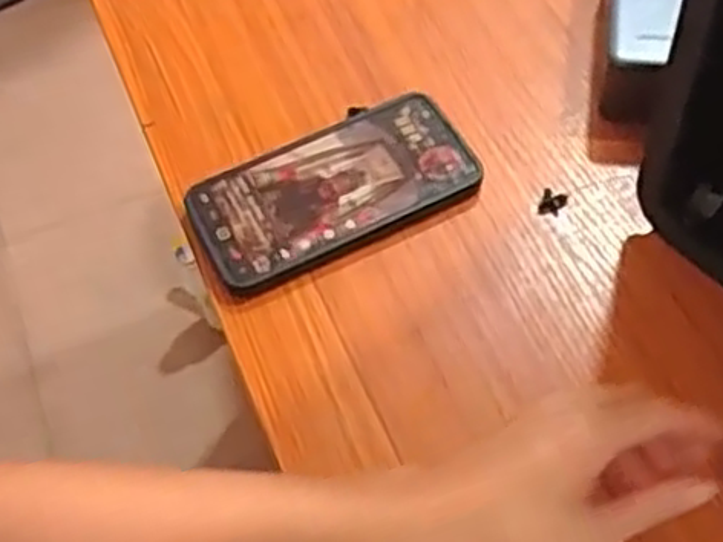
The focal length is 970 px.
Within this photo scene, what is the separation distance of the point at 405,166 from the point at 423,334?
0.111 m

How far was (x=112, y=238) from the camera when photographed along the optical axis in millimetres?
1345

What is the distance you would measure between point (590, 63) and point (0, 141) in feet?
3.473

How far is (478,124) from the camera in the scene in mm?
602

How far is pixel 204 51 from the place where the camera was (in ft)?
2.155

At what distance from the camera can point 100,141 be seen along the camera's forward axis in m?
1.418

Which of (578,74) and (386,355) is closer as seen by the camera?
(386,355)

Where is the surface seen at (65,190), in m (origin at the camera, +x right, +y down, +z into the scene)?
(-0.420, -0.114, 1.395)

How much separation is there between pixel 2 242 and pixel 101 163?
175 millimetres

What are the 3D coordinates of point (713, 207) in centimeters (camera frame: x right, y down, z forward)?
(19.0, -3.4, 51.5)

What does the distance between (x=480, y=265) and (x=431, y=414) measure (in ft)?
0.319

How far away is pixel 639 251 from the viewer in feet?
1.758

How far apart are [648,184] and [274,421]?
0.236 m

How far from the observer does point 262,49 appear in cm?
65.6

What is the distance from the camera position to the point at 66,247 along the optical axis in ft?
4.445

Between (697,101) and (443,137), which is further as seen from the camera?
(443,137)

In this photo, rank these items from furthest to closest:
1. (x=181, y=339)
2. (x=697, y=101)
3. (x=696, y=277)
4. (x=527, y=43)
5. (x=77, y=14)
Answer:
(x=77, y=14), (x=181, y=339), (x=527, y=43), (x=696, y=277), (x=697, y=101)

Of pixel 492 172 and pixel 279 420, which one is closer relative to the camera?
pixel 279 420

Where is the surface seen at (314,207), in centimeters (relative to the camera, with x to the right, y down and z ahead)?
(-2.7, -3.6, 55.6)

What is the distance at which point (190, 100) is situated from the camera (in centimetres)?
63.3

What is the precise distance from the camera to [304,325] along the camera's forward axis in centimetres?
52.5

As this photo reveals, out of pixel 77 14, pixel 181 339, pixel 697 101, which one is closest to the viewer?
pixel 697 101

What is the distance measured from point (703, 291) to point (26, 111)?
1192mm
